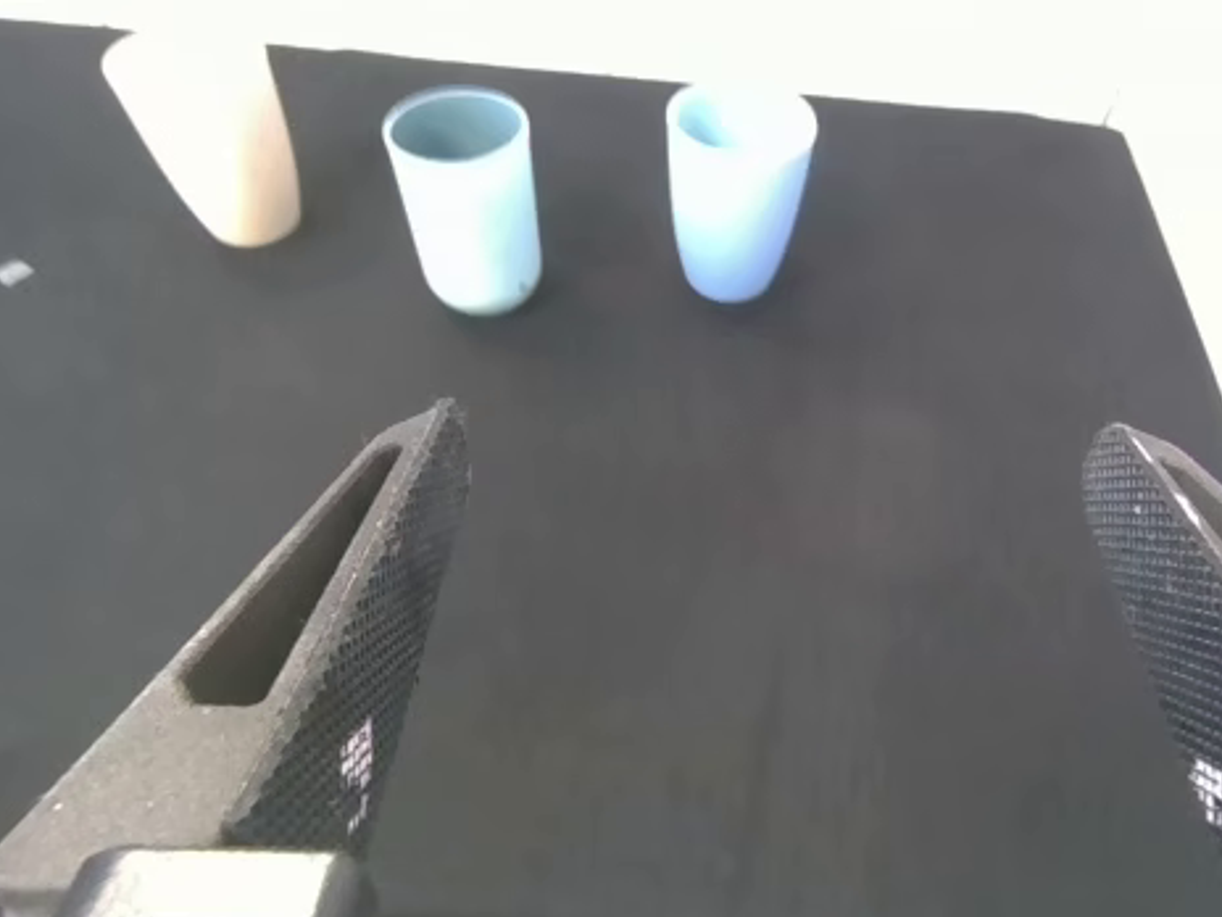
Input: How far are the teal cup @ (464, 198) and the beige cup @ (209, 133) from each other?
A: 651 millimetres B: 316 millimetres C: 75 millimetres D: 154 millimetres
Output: D
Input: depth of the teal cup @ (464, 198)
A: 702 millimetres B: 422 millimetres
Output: B
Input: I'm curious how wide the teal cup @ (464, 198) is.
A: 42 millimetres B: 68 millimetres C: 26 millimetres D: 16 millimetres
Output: B
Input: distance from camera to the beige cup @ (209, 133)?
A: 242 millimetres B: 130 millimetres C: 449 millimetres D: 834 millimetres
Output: C
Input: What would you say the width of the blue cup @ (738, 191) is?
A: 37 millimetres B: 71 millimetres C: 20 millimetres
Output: B
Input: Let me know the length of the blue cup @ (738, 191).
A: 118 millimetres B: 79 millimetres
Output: A
